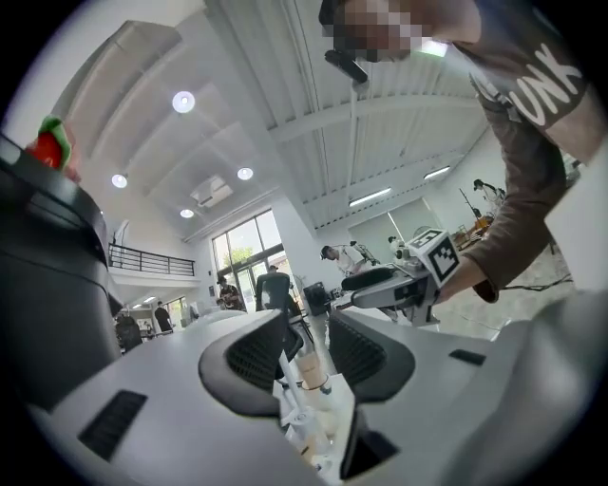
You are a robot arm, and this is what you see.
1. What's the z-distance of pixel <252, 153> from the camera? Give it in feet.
~13.3 feet
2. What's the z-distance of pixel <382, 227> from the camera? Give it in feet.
~15.8 feet
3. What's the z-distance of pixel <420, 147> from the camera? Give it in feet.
~8.1 feet
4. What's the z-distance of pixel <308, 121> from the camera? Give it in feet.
~4.6 feet
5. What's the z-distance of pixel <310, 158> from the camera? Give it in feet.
~6.9 feet
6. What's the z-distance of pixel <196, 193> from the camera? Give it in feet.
~14.7 feet
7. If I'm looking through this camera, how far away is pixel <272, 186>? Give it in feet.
~17.4 feet
